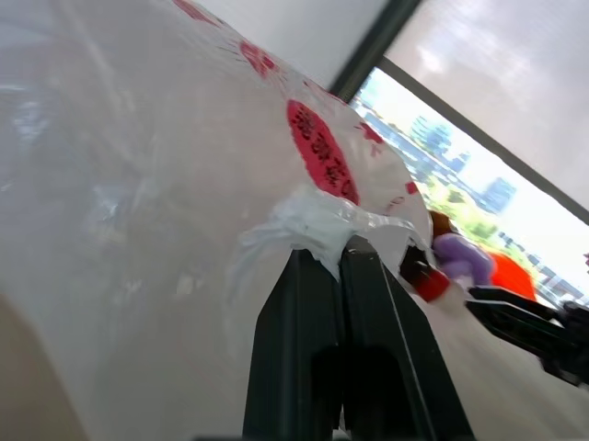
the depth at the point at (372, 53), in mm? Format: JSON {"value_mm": 769}
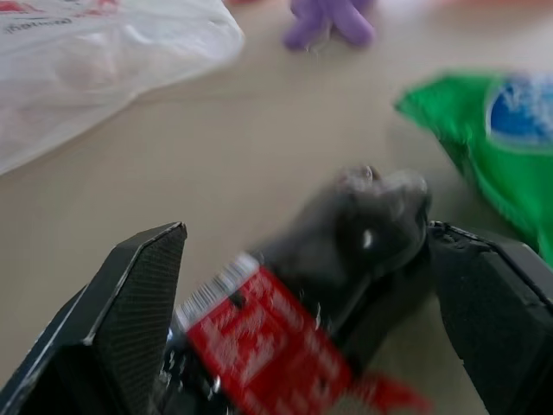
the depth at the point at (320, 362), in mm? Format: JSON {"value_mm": 104}
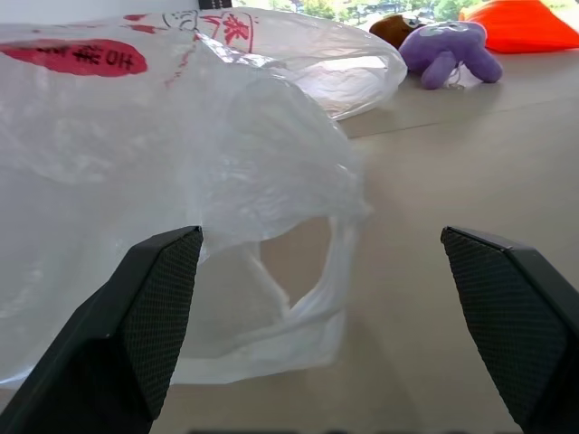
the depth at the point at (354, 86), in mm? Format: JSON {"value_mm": 315}
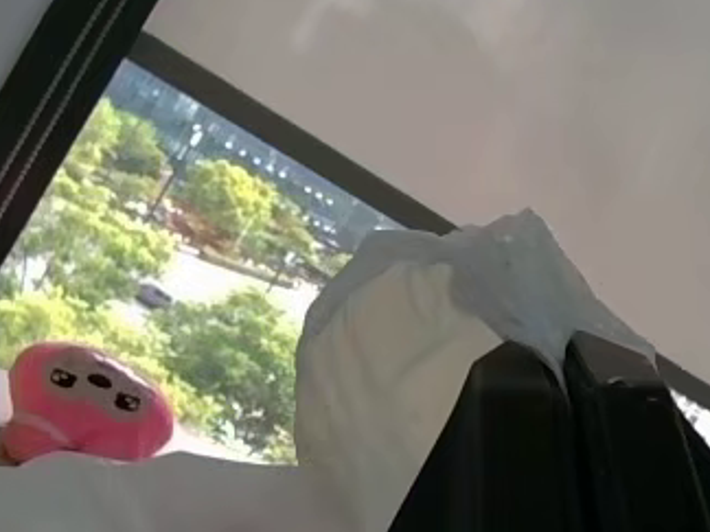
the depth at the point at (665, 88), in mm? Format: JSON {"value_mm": 985}
